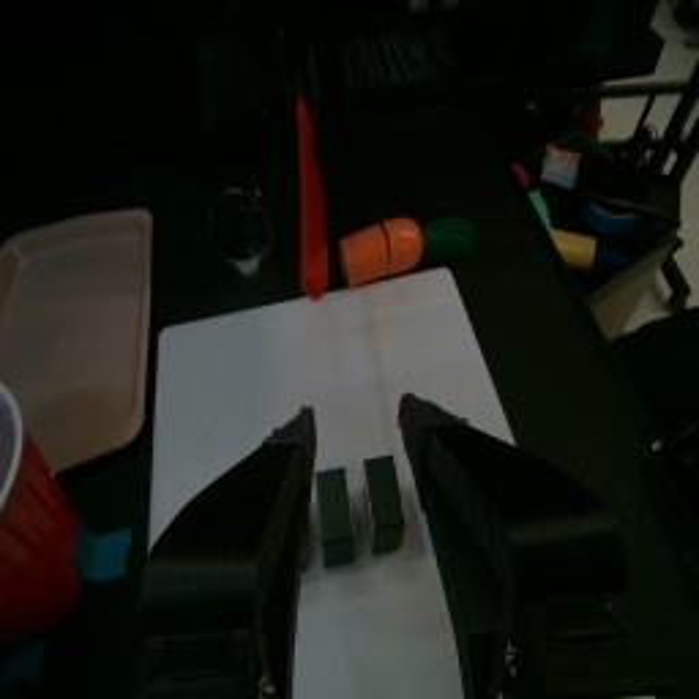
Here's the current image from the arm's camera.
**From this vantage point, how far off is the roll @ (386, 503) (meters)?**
About 0.254 metres from the camera.

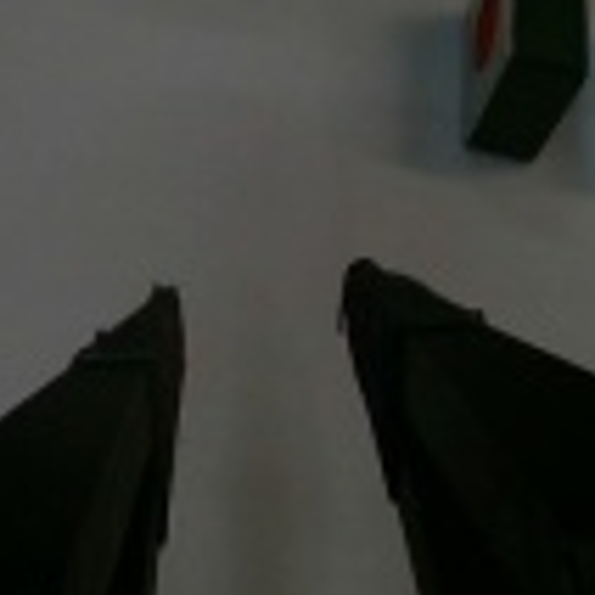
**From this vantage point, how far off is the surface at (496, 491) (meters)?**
About 0.090 metres from the camera.

